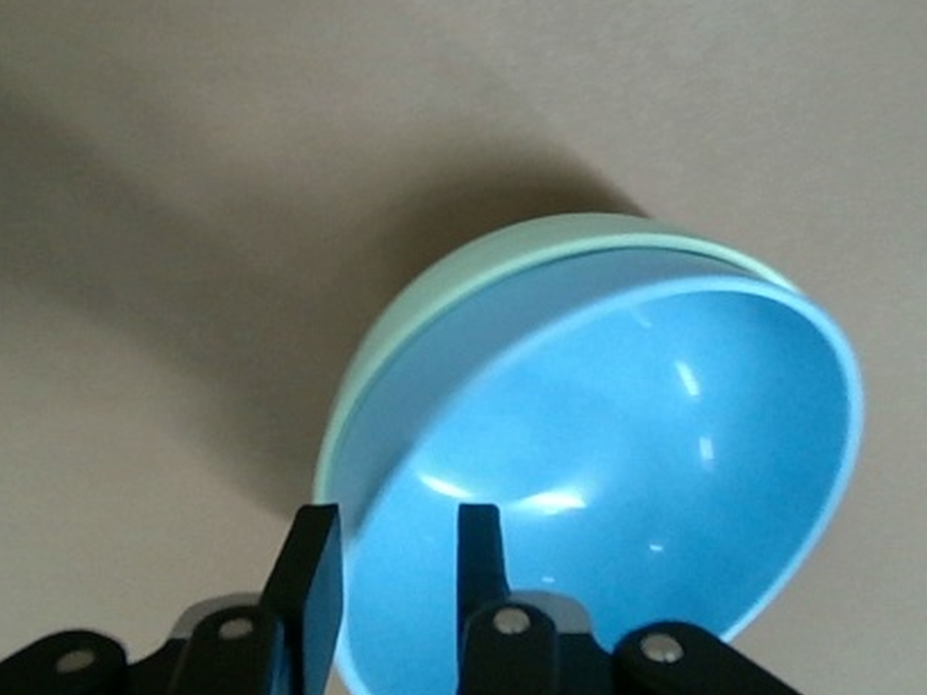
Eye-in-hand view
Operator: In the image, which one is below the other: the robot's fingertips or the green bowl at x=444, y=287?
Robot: The robot's fingertips appear below the green bowl at x=444, y=287 in the image.
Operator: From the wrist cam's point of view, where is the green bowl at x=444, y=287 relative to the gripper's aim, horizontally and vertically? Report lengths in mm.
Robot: Slide 8 mm to the right and 46 mm up.
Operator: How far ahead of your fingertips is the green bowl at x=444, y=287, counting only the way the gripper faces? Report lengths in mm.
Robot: Looks like 32 mm.
